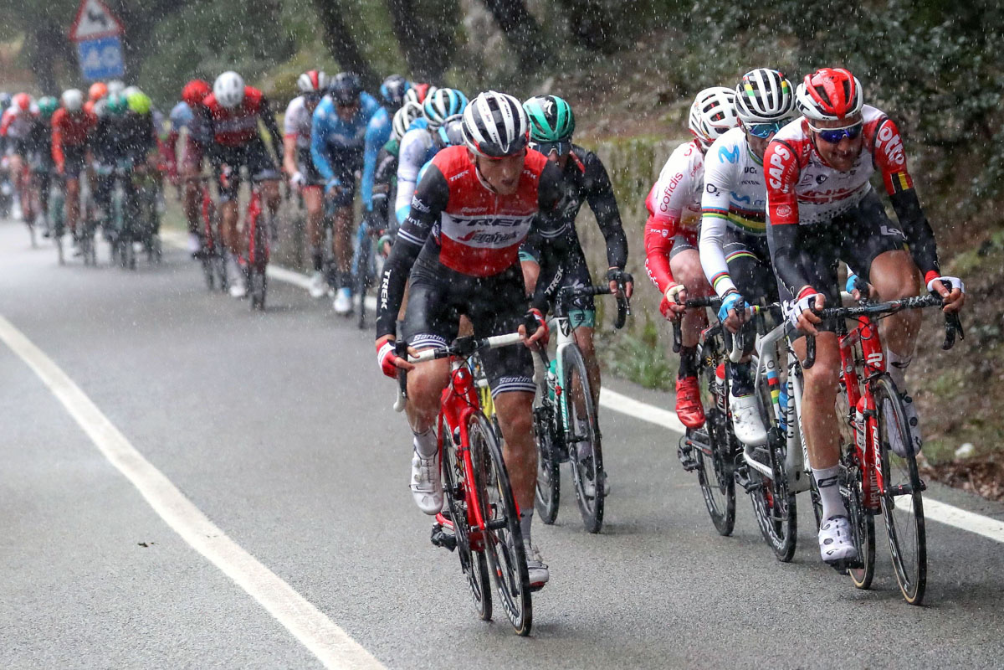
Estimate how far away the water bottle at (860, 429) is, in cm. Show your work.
Edge pixels: (860, 397), (860, 454)
Actual size ~ 21.5 cm
Size in pixels = 454 - 397 = 57 px
Focal length ~ 2810 px
Distance = focal length * actual size / size in pixels = 2810 * 21.5 / 57 = 1059.9 cm
